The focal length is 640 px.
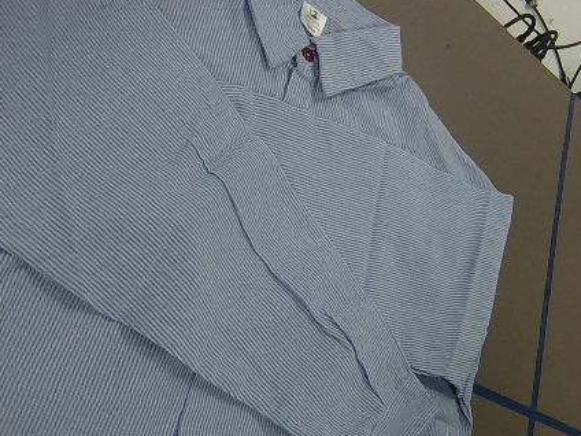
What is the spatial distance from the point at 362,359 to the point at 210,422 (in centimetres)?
13.9

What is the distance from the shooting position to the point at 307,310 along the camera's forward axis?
0.481 metres

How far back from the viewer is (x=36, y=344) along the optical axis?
0.370 m

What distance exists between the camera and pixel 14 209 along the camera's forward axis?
1.233 ft

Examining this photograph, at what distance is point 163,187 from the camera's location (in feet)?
1.422

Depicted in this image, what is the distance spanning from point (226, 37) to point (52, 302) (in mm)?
238

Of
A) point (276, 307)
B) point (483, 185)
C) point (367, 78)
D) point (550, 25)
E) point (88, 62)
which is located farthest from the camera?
point (550, 25)

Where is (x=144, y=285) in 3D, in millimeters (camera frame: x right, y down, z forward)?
(-94, 44, 413)

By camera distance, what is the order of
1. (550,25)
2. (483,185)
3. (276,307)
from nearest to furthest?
(276,307) < (483,185) < (550,25)

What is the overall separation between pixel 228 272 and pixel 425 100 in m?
0.284

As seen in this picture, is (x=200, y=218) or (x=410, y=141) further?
(x=410, y=141)

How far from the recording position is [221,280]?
17.51 inches

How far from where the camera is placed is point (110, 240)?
1.324ft

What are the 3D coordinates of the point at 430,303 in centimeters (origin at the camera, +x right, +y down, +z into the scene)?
(12.6, 7.7, 56.6)

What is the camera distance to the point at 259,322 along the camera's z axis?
458mm

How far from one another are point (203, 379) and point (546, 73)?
0.568 meters

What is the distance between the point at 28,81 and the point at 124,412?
8.30 inches

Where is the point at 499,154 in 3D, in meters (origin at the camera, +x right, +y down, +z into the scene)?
(0.222, -0.068, 0.680)

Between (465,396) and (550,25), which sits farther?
(550,25)

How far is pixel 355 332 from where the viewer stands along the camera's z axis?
1.651ft

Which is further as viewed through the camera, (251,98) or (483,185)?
(483,185)

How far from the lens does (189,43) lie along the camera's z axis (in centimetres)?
47.3

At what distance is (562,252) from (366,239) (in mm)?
305
